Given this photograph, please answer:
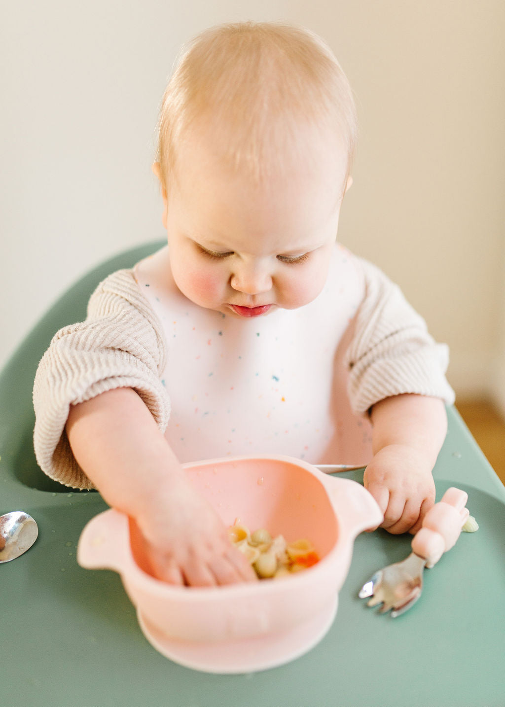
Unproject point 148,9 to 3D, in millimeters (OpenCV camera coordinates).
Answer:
(-176, -582, 1063)

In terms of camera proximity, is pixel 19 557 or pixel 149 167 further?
pixel 149 167

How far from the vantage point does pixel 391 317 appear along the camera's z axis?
74 centimetres

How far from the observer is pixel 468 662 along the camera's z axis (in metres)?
0.42

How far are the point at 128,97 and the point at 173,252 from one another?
65cm

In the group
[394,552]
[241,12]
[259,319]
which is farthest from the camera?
[241,12]

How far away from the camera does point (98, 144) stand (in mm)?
1149

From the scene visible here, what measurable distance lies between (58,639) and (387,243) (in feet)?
3.47

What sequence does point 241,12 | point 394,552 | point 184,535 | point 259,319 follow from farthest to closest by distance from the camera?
point 241,12, point 259,319, point 394,552, point 184,535

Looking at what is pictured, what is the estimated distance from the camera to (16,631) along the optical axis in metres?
0.45

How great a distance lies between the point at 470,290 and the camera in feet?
4.53

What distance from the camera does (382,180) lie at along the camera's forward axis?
48.8 inches

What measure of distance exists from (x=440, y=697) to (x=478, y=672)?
0.04m

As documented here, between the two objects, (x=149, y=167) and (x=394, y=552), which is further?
(x=149, y=167)

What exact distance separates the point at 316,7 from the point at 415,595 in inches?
39.1

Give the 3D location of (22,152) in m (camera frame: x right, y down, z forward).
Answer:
(-0.41, -0.36, 1.12)

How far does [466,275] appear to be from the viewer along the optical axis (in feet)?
4.47

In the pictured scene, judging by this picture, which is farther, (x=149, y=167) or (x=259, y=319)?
(x=149, y=167)

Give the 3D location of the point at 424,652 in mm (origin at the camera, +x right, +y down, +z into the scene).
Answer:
(116, 201, 424)

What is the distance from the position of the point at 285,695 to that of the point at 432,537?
0.17 m

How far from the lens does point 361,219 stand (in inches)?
50.1

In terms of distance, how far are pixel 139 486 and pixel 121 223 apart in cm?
87

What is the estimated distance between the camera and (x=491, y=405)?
4.71 ft
